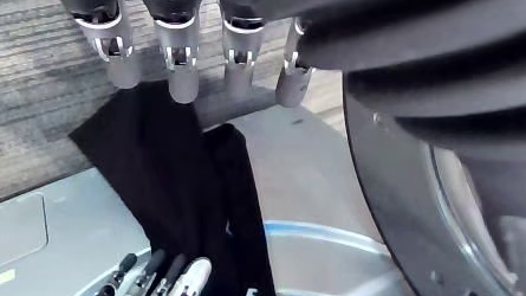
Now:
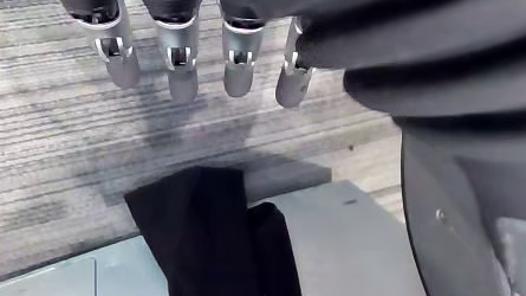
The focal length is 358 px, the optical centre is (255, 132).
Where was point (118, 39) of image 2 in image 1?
on the gripper
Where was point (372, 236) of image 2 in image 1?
[321, 151]
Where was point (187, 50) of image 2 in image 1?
on the gripper
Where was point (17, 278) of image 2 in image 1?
out of view
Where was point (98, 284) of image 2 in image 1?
[48, 219]
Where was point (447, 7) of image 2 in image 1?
on the gripper
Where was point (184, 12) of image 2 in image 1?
on the gripper
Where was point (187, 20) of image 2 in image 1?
on the gripper
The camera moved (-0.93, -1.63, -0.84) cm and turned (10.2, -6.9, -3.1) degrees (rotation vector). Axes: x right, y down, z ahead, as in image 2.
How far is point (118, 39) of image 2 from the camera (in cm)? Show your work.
Same point in image 1: it moves with the camera, so can't triangulate
Estimated depth ≈ 13.4 cm
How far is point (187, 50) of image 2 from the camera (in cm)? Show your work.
Same point in image 1: it moves with the camera, so can't triangulate
Estimated depth ≈ 15.5 cm
